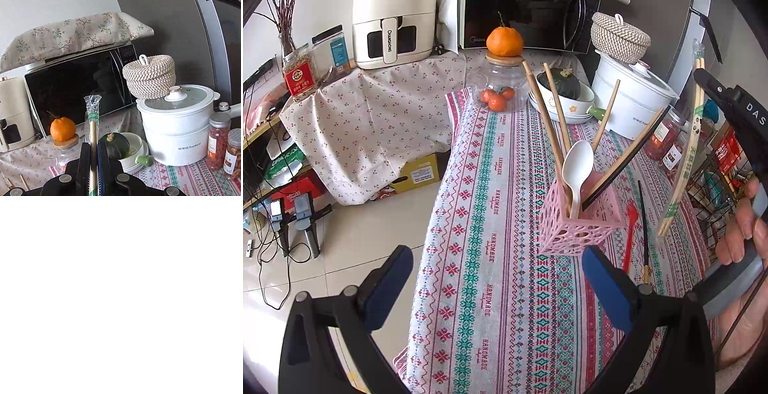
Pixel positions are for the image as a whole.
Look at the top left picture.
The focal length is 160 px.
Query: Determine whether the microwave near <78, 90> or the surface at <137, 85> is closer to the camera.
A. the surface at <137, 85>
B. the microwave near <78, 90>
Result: A. the surface at <137, 85>
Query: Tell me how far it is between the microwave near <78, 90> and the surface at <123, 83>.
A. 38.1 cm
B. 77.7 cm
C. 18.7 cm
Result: C. 18.7 cm
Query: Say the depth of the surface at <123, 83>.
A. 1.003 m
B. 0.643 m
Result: B. 0.643 m
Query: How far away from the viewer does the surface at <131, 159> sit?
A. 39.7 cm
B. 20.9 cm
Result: A. 39.7 cm
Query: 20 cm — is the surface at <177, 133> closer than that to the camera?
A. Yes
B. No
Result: B. No
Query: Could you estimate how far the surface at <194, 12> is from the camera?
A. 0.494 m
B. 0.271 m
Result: A. 0.494 m
